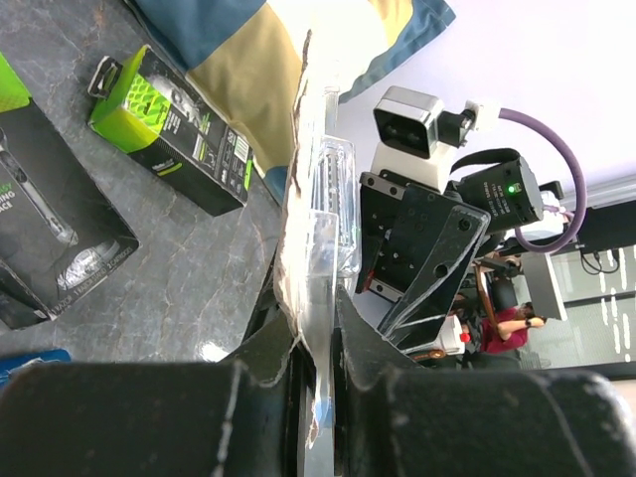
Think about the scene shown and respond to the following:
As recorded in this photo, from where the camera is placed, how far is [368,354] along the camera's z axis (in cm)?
7.9

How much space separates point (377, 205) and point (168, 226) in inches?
10.05

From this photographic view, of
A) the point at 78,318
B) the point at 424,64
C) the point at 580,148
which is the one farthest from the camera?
the point at 580,148

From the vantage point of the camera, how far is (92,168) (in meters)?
0.373

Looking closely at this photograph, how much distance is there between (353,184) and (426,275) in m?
0.130

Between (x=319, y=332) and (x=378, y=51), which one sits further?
(x=378, y=51)

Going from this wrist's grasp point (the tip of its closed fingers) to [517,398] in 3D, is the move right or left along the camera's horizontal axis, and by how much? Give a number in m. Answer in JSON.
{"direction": "right", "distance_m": 0.018}

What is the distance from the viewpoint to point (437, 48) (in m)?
0.683

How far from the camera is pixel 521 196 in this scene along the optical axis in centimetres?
30.2

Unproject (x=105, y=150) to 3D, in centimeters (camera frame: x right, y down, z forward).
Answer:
(-22.1, -9.0, 39.1)

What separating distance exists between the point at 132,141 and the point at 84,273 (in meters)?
0.161

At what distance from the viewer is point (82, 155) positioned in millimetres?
367

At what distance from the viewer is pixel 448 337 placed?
0.888 meters

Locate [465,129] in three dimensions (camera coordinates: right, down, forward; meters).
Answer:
(0.101, -0.079, 0.277)

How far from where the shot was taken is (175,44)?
1.595 ft

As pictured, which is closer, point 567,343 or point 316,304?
point 316,304

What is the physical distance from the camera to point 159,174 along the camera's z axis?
1.423ft

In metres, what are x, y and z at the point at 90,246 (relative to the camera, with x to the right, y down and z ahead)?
(-0.180, 0.006, 0.299)

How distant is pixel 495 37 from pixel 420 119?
53.7 centimetres

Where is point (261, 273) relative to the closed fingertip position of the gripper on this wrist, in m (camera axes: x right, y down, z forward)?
(-0.089, 0.031, 0.425)

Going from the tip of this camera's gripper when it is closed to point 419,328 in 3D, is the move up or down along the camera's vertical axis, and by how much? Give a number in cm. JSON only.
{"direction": "down", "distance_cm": 4.5}

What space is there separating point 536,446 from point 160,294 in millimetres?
422

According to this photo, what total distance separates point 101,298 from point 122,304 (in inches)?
0.83

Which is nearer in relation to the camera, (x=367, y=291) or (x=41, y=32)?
(x=367, y=291)

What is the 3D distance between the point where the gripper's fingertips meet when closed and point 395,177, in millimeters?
170

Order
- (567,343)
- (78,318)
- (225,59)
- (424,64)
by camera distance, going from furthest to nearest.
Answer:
(567,343) → (424,64) → (225,59) → (78,318)

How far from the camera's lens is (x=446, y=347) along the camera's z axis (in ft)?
2.922
